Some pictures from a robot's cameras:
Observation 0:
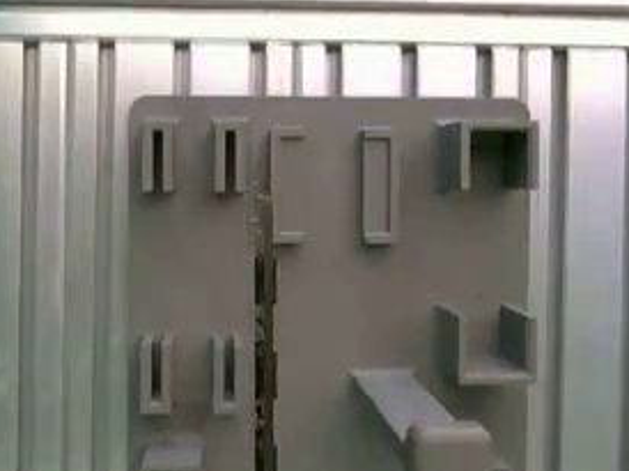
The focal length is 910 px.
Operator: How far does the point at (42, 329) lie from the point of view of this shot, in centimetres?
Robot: About 47 cm.
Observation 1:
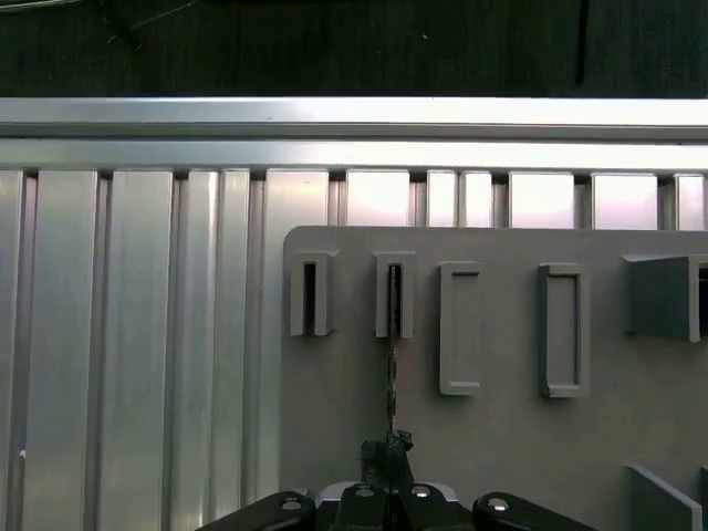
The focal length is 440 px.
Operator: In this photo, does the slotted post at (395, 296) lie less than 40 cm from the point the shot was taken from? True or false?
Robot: true
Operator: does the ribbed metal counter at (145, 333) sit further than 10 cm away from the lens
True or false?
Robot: true
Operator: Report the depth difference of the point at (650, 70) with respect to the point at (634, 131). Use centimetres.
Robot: 83 cm farther.
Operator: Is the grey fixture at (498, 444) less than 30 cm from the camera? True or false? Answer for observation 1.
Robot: true
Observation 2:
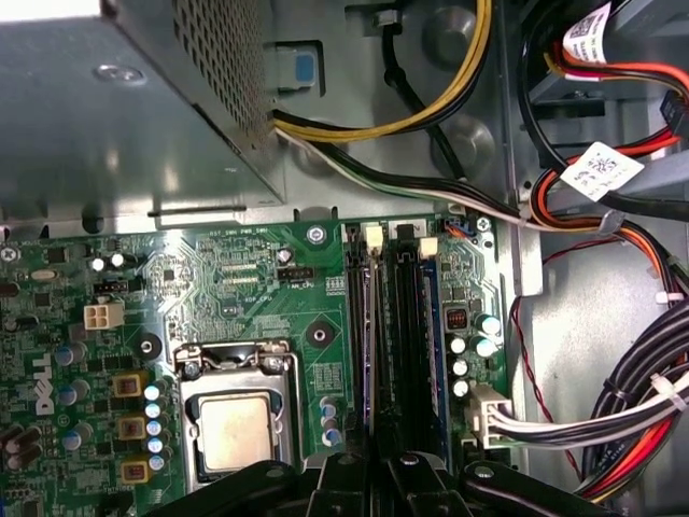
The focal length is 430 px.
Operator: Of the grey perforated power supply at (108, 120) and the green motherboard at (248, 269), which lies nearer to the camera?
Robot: Going with the grey perforated power supply.
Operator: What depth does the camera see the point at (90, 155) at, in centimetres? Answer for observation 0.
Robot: The camera is 46 cm from the point at (90, 155).
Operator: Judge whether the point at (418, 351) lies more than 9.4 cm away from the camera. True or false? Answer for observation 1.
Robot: true
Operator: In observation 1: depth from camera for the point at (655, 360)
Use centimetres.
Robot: Somewhere near 20 cm.
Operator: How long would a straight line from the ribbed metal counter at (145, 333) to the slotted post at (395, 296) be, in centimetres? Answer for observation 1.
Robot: Estimated: 13 cm.
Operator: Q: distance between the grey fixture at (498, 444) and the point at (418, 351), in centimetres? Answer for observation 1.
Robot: It comes to 6 cm.
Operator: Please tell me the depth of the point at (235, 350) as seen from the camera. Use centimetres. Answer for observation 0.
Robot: Approximately 46 cm.
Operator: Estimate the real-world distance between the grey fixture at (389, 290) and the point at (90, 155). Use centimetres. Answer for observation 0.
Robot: I get 17 cm.
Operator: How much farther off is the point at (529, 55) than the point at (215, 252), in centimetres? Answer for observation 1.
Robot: That's about 83 cm.
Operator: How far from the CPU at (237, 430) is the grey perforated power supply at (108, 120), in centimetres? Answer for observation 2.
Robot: ~14 cm
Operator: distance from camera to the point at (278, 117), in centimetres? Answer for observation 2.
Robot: I'd estimate 17 cm.
